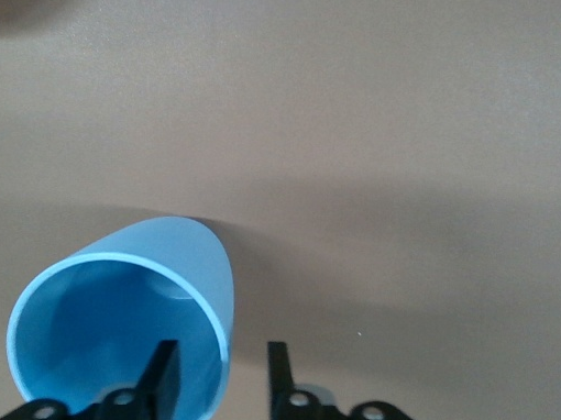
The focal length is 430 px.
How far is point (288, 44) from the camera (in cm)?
22.0
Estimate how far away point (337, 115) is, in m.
0.227
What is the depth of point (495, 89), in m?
0.220
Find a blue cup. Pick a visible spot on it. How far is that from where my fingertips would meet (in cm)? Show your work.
Where the fingertips would meet: pixel (225, 367), depth ≈ 16.4 cm
Blue cup: pixel (88, 323), depth ≈ 19.1 cm
Forward = object depth - fingertip depth = 19.1 - 16.4 = 2.7 cm
Right of the fingertips ≈ -6.4 cm
Down from the fingertips ≈ -1.0 cm
Straight-line distance = sqrt(forward^2 + right^2 + down^2) = sqrt(2.7^2 + (-6.4)^2 + (-1.0)^2) = 7.0 cm
